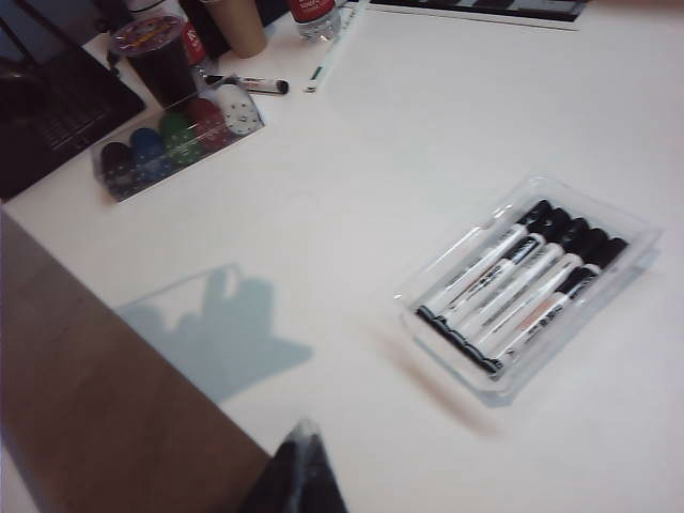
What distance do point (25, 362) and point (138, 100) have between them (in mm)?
411

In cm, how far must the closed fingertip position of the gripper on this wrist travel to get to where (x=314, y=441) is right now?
26.0

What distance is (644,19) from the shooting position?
527 millimetres

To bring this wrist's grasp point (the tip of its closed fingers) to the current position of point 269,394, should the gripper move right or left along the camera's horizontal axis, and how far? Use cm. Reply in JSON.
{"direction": "left", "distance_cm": 5.1}

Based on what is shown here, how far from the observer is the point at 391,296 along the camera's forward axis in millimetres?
396

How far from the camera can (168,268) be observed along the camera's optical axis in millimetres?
492

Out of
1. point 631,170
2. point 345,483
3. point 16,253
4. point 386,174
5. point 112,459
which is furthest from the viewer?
point 16,253

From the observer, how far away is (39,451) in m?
0.391

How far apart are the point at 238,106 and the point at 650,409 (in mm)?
506

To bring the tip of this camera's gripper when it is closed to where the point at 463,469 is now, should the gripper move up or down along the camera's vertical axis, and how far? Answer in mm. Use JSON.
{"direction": "down", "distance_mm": 95}

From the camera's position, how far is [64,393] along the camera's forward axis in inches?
16.64

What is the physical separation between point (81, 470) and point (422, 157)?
40.0 cm

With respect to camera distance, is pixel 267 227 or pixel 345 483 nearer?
pixel 345 483

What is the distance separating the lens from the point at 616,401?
301mm

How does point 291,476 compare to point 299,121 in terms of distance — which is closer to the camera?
point 291,476

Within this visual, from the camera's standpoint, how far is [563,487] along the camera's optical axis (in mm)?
280

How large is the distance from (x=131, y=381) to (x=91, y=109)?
19.21 inches

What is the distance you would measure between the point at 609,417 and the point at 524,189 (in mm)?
201

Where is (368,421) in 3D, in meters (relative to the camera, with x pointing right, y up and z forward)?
(0.014, -0.115, 0.336)

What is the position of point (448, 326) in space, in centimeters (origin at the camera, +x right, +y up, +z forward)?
(7.2, -5.1, 34.7)

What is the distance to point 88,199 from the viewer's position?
614 millimetres

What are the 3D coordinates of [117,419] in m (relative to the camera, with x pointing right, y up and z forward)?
(-0.185, -0.131, 0.390)

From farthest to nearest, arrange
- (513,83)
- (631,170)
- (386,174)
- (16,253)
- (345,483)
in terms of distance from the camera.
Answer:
(16,253) → (513,83) → (386,174) → (631,170) → (345,483)

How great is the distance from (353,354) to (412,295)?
0.221 feet

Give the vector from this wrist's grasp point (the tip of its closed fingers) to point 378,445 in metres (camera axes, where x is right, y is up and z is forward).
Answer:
(0.029, -0.089, 0.229)

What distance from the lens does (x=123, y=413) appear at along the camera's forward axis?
0.393 m

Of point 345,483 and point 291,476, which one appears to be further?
point 345,483
